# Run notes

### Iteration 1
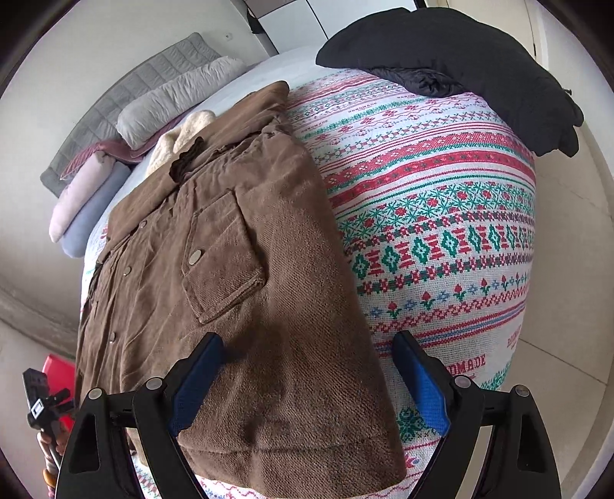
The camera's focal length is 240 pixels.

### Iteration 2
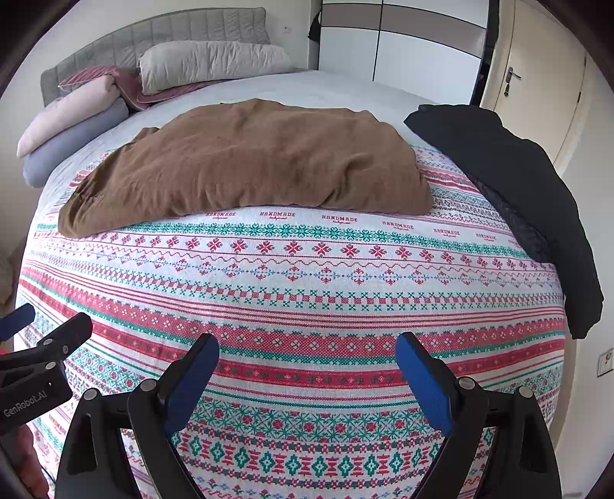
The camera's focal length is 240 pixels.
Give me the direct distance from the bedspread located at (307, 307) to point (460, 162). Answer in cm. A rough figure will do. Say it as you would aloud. Forty-four centimetres
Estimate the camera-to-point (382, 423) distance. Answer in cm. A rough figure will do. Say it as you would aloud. Fifteen centimetres
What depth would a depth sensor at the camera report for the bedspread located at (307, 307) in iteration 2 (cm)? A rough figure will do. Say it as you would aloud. Twenty-one centimetres
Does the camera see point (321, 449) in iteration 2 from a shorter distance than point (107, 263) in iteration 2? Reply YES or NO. YES
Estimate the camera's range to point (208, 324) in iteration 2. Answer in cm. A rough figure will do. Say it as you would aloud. Nineteen centimetres
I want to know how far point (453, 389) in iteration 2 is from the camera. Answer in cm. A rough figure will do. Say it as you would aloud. Seven centimetres
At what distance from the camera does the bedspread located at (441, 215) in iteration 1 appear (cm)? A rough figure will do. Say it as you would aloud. Twelve centimetres
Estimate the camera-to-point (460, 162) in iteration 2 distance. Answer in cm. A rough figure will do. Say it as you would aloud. Thirty-eight centimetres
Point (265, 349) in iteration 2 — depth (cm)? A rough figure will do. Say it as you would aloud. Eighteen centimetres
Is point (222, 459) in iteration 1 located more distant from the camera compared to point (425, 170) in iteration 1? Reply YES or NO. NO
